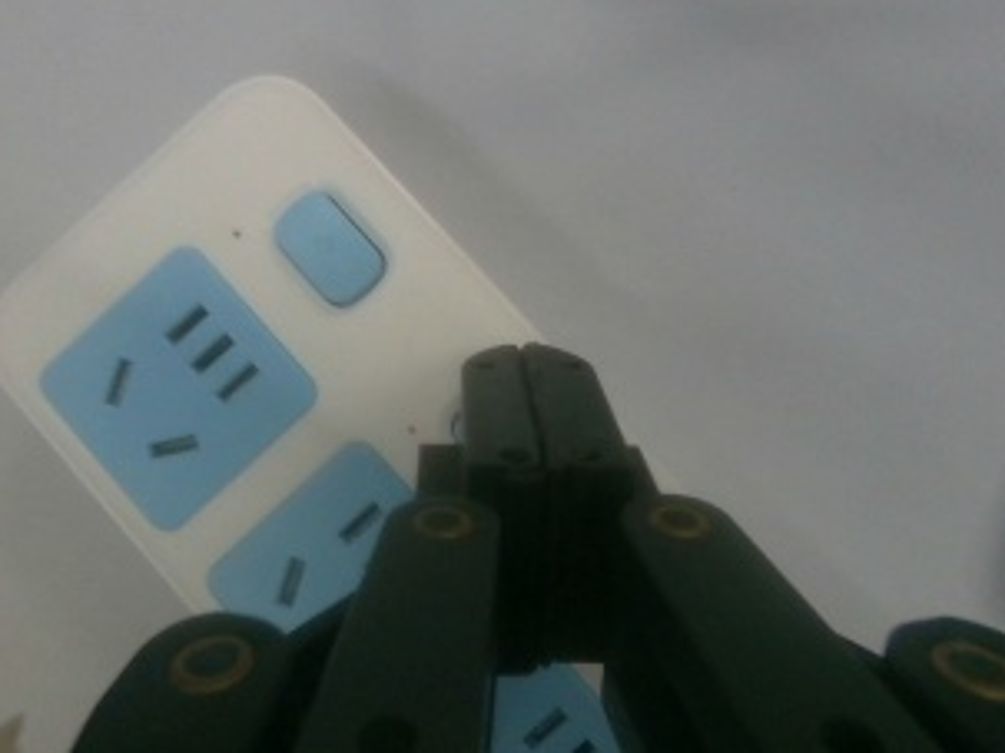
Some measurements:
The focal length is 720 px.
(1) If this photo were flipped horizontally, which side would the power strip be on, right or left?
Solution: right
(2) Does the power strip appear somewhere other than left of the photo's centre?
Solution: no
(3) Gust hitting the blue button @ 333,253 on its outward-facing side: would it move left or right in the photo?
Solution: right
